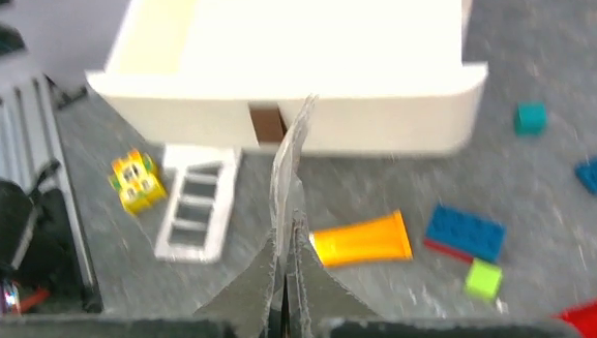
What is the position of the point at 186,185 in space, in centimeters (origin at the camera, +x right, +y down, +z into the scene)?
(-13.1, 2.0, 52.3)

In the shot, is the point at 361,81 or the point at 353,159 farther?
the point at 353,159

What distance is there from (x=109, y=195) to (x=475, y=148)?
42.7 cm

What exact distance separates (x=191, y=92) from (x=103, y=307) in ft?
0.977

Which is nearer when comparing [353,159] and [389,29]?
[389,29]

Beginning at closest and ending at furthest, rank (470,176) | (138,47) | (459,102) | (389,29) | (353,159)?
1. (459,102)
2. (138,47)
3. (389,29)
4. (470,176)
5. (353,159)

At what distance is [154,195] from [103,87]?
0.224 m

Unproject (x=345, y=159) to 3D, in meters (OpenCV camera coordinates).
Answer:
(0.052, -0.010, 0.503)

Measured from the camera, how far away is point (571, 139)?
46.5 cm

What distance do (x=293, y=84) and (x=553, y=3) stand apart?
44.6 cm

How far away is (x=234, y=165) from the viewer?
20.56 inches

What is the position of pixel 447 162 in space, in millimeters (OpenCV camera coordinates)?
(158, -6, 479)

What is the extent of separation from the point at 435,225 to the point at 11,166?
544mm

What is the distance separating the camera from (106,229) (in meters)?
0.516

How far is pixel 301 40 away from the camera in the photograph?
0.379 m

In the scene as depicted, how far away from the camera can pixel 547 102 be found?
19.35 inches

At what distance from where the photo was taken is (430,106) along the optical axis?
10.75 inches

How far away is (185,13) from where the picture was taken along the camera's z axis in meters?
0.408

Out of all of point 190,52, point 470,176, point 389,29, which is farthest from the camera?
point 470,176

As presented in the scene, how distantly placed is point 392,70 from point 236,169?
23.8cm

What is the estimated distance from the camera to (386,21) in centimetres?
37.3

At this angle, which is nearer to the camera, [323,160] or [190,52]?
[190,52]

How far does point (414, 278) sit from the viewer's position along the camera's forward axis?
0.424m
